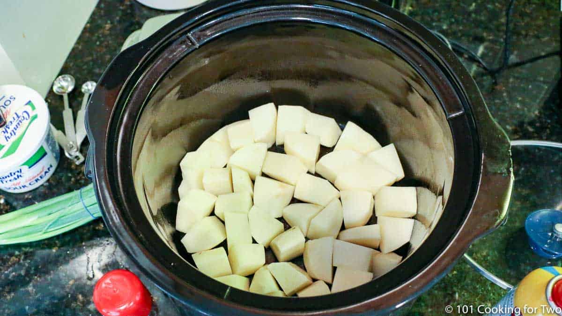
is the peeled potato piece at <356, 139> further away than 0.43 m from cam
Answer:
yes
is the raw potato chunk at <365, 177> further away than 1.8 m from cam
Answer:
no
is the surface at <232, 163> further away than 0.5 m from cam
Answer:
yes
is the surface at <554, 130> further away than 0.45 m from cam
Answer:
yes
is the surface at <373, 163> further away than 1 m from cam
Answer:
no
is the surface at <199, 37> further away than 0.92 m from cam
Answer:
no
